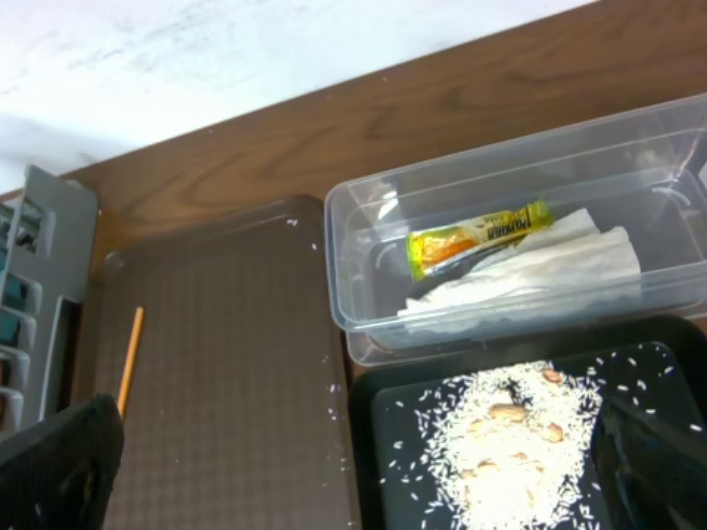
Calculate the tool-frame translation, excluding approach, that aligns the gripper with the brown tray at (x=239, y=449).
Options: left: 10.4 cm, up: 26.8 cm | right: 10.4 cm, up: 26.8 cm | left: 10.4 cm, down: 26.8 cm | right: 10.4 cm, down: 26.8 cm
left: 10.4 cm, down: 26.8 cm
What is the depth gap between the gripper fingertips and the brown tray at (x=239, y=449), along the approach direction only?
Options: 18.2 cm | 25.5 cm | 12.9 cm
25.5 cm
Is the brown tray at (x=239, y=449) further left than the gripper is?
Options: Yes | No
Yes
